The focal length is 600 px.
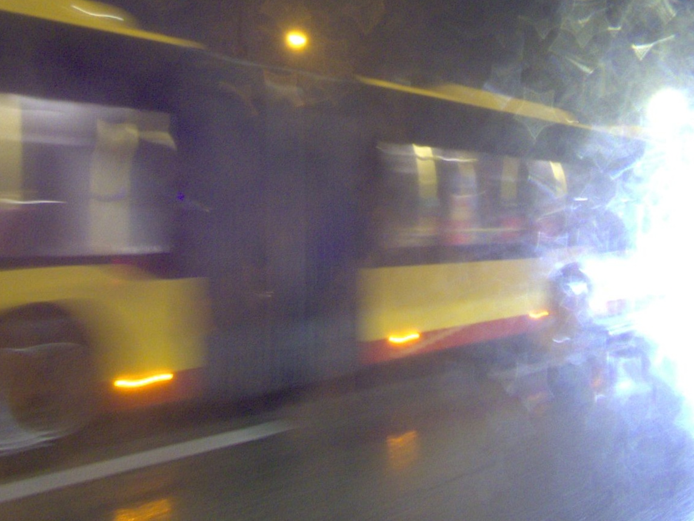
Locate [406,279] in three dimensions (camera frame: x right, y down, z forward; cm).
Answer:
(57, 17, 573)

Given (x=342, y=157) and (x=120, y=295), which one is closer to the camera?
(x=120, y=295)

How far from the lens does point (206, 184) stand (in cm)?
449

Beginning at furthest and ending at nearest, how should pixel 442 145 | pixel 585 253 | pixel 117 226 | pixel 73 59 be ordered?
pixel 585 253
pixel 442 145
pixel 117 226
pixel 73 59

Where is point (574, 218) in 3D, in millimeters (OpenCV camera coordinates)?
(3543, -623, 9155)

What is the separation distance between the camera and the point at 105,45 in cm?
402

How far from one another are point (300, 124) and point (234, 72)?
660mm

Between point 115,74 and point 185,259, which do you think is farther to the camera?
point 185,259

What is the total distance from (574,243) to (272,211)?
430 centimetres

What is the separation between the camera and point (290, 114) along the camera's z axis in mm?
4940

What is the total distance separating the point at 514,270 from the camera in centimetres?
674

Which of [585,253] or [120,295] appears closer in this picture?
[120,295]

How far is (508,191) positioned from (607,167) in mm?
2074

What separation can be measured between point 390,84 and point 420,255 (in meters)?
1.58

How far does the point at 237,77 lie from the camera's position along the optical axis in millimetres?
4634

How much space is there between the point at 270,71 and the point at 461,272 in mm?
2757

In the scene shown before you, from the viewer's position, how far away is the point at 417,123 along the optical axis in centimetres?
565

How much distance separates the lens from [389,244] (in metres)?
6.65

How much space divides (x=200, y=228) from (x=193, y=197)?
0.22 metres

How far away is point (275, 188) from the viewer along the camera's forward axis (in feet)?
15.9

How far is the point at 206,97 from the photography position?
177 inches

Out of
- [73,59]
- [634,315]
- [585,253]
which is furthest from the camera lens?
[634,315]

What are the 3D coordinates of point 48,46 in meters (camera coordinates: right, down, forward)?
(-1.86, -1.29, 3.81)
